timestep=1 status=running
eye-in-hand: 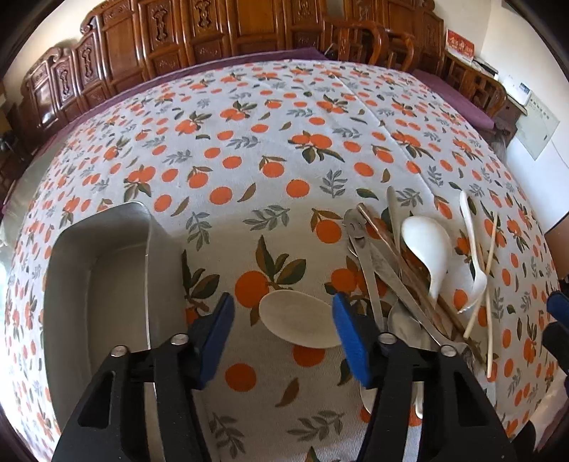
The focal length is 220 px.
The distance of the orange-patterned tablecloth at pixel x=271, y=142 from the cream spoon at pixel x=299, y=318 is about nineteen centimetres.
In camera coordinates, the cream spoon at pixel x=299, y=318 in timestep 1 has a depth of thirteen centimetres.
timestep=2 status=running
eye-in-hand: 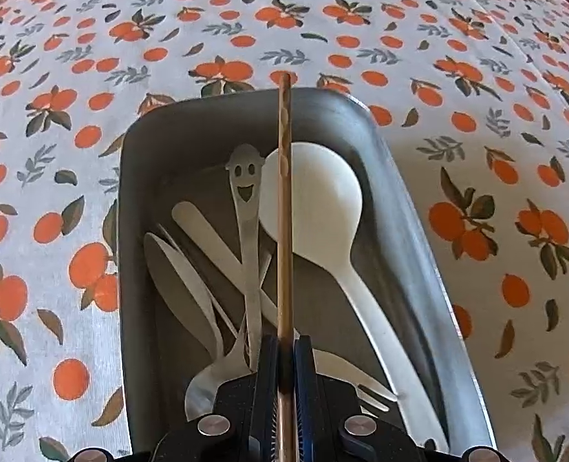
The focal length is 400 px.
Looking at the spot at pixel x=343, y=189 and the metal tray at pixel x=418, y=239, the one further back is the spot at pixel x=343, y=189.
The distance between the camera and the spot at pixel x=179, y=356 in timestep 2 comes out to eighteen centimetres.
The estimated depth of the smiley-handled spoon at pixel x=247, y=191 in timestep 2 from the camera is twenty-one centimetres.
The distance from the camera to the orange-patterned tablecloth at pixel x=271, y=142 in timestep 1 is twenty-three centimetres.
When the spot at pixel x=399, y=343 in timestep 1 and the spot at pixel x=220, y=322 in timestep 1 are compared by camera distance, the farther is the spot at pixel x=220, y=322 in timestep 1.
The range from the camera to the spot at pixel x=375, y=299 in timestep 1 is fourteen centimetres.
